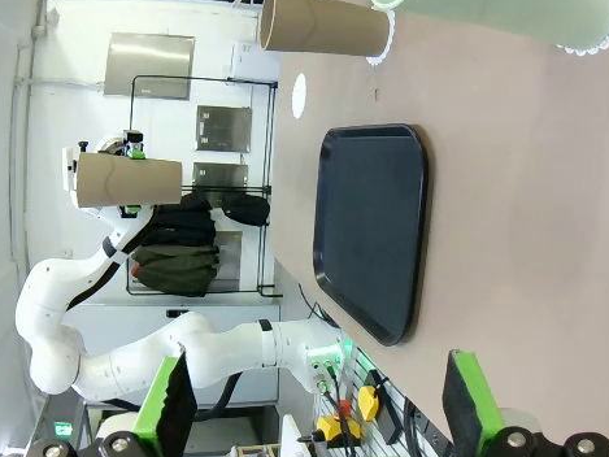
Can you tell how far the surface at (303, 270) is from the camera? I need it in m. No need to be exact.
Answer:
0.93 meters
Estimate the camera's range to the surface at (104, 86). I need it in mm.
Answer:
3934 millimeters
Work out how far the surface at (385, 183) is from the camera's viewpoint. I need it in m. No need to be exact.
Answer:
0.59 meters
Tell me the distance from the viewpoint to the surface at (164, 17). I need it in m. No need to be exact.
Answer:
3.99 meters
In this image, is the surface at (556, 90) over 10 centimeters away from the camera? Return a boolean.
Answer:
true
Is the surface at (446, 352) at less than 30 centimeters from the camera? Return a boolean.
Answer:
false
